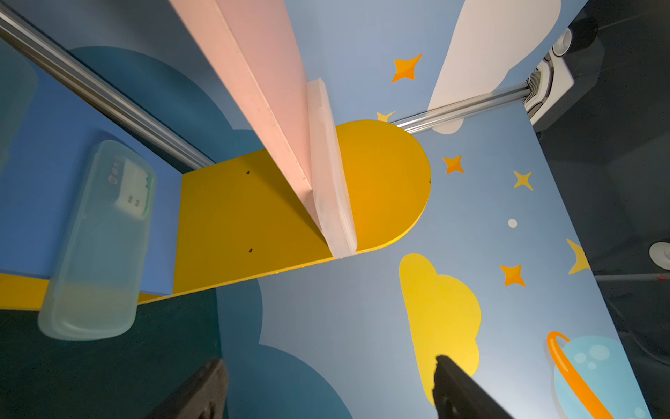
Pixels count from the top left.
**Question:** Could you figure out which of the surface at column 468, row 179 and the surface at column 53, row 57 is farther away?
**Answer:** The surface at column 468, row 179, it's more distant.

